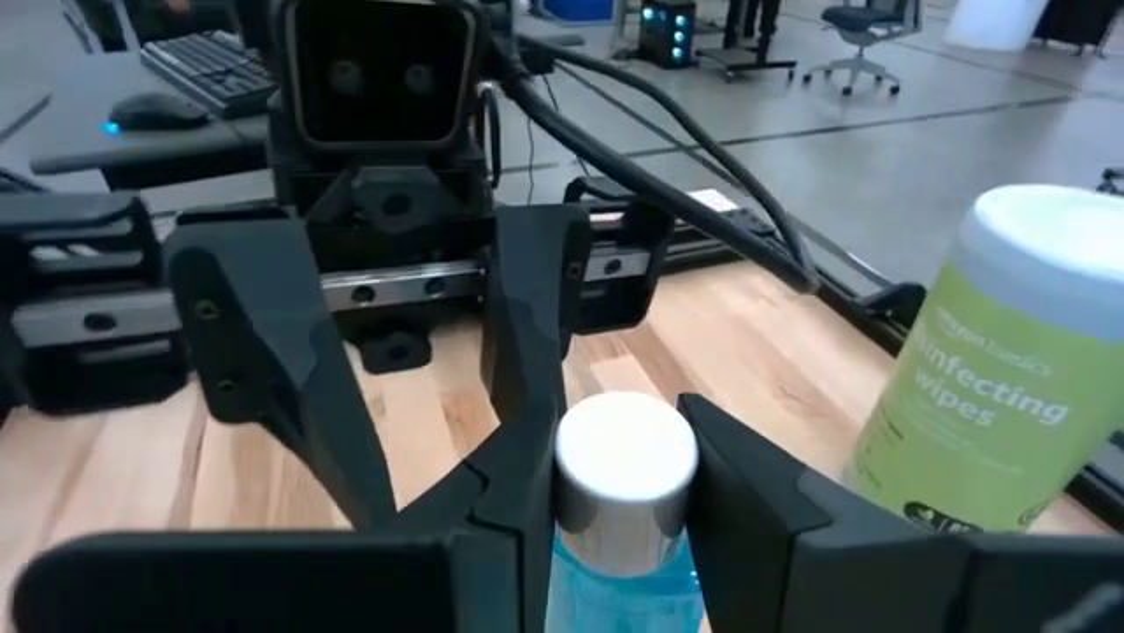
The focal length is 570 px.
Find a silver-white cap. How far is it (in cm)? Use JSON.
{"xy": [626, 447], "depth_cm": 8.7}
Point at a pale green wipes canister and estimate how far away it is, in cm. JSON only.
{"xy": [996, 414], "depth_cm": 29.2}
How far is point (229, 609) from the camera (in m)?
0.035
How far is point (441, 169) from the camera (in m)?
0.168
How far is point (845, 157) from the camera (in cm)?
330.1
